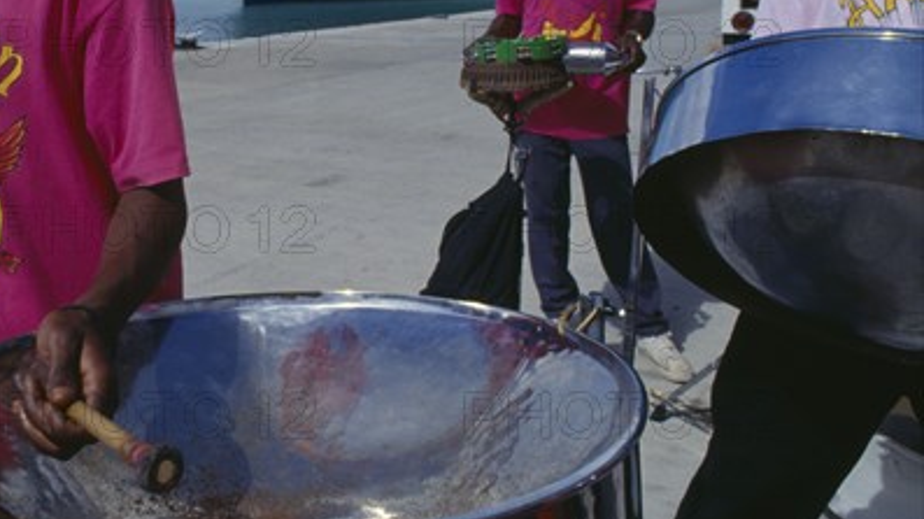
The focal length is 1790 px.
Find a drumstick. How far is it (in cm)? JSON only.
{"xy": [131, 450], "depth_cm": 165.5}
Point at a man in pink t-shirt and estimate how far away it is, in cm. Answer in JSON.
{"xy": [10, 70], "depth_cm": 210.8}
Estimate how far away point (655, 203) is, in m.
2.357
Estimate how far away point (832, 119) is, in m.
2.057
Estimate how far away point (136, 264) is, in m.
1.932
